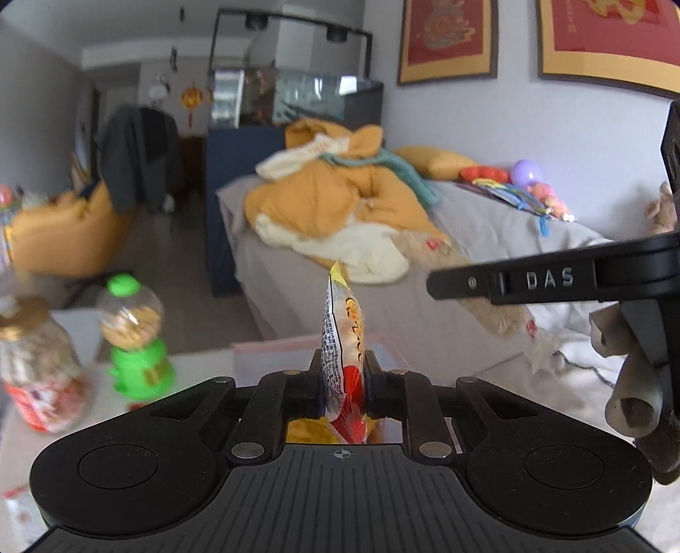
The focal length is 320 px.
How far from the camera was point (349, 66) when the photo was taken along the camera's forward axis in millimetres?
2002

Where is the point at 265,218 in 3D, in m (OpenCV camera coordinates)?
(-0.265, -0.221, 1.085)

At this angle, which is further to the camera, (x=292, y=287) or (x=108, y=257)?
(x=108, y=257)

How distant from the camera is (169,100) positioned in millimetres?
3717

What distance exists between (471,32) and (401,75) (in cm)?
55.2

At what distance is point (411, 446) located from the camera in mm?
62

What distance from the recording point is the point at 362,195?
3.991 ft

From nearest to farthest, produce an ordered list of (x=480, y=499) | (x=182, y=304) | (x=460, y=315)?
1. (x=480, y=499)
2. (x=460, y=315)
3. (x=182, y=304)

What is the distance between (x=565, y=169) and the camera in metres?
0.852

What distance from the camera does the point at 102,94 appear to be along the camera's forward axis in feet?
12.101

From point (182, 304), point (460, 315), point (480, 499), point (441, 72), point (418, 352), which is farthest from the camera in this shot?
point (182, 304)

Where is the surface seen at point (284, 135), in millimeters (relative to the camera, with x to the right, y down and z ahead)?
(-291, -743, 1494)

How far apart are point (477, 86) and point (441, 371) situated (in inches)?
48.32

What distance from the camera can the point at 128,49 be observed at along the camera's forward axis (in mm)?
3002

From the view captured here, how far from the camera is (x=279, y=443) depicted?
0.208 ft

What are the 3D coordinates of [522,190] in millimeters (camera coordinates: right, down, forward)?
(595, -297, 896)

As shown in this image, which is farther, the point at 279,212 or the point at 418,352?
the point at 279,212

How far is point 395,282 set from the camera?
2.934 ft

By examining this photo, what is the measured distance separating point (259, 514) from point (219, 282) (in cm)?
175.6

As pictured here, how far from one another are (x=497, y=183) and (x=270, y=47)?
9.854ft

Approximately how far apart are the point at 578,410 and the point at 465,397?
57.6 centimetres

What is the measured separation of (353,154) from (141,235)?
2305 mm
